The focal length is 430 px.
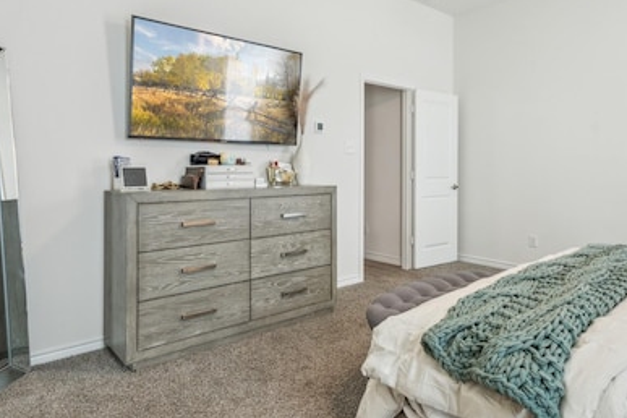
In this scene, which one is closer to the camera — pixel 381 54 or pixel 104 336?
pixel 104 336

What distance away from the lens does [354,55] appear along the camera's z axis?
155 inches

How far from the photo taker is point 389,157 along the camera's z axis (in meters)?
4.83

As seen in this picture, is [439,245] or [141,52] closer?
[141,52]

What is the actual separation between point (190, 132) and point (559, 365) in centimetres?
247

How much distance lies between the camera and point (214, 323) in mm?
2708

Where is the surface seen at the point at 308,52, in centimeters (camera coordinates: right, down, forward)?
(-4, -135, 359)

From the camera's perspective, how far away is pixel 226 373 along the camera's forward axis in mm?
2410

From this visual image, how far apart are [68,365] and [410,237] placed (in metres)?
3.20

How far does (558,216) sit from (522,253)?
1.77 ft

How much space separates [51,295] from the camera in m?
2.58

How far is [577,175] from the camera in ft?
13.2

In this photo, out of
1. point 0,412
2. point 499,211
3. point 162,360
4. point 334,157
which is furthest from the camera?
point 499,211

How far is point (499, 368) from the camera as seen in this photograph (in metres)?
1.13

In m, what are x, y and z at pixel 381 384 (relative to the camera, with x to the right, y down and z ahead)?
(0.24, 0.60, 1.53)

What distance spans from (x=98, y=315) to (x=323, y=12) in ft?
9.54

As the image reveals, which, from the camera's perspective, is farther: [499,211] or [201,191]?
[499,211]

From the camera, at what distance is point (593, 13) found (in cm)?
376

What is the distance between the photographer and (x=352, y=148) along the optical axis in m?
4.00

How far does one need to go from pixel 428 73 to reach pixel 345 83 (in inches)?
50.8

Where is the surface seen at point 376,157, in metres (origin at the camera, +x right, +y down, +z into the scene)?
(0.75, -0.61, 4.99)

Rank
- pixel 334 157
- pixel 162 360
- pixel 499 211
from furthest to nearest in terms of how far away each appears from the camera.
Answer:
1. pixel 499 211
2. pixel 334 157
3. pixel 162 360

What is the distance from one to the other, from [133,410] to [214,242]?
0.95m
